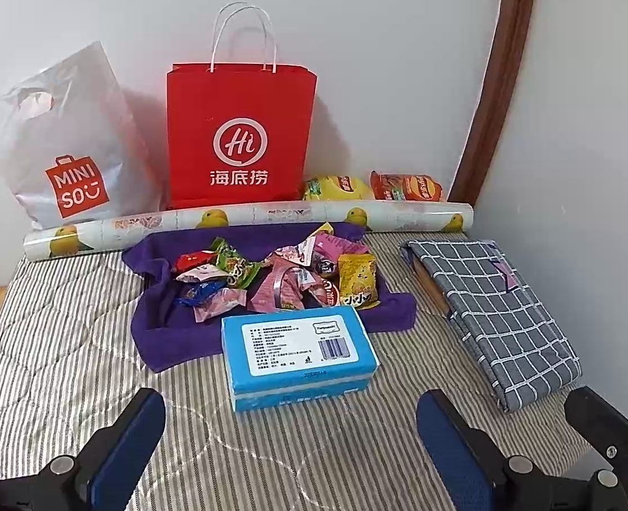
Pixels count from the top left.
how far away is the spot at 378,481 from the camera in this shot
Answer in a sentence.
The spot at 378,481 sits about 298 millimetres away.
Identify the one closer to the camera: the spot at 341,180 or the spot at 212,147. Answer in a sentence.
The spot at 212,147 is nearer.
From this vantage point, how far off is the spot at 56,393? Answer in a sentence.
I'd estimate 297 millimetres.
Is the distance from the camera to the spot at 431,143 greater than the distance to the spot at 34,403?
yep
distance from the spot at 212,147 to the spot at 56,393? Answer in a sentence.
They're about 416 millimetres apart.
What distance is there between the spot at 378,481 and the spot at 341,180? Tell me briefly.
552 millimetres or so.
